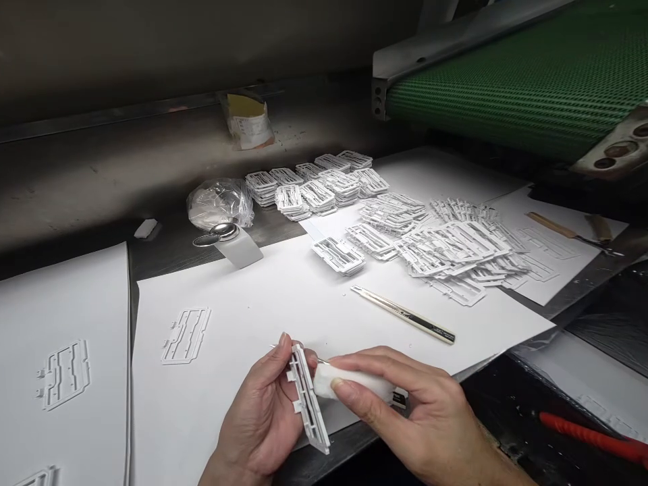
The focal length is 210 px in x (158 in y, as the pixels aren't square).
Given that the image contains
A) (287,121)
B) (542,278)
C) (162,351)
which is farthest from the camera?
(287,121)

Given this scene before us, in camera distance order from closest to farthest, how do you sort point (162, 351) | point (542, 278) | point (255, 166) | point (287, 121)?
point (162, 351) < point (542, 278) < point (287, 121) < point (255, 166)

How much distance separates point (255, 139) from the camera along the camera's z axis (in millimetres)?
362

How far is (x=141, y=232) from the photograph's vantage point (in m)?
0.418

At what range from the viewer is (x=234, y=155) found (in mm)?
416

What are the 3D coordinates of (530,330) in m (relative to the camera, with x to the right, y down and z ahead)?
(0.245, 0.137, 0.268)

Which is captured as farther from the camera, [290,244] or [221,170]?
[221,170]

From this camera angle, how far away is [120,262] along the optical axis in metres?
0.366

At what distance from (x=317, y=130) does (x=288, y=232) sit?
31.2 cm

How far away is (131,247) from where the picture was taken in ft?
1.349

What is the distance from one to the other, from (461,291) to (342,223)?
0.789ft

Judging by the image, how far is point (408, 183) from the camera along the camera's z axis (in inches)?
24.57

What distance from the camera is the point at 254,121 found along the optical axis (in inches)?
12.88

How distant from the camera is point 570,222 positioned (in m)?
0.394

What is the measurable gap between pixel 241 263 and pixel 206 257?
88 mm

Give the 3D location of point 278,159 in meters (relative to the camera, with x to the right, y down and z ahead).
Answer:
(-0.107, -0.256, 0.480)

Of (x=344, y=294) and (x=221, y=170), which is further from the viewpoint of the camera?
(x=221, y=170)

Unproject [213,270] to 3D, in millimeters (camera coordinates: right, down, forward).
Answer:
(-189, 61, 351)

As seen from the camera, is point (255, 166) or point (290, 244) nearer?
point (290, 244)

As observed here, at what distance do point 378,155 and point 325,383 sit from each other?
67.4 centimetres

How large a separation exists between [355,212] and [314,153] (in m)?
0.245

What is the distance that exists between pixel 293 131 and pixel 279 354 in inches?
20.09

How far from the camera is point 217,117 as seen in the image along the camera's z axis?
1.130 feet
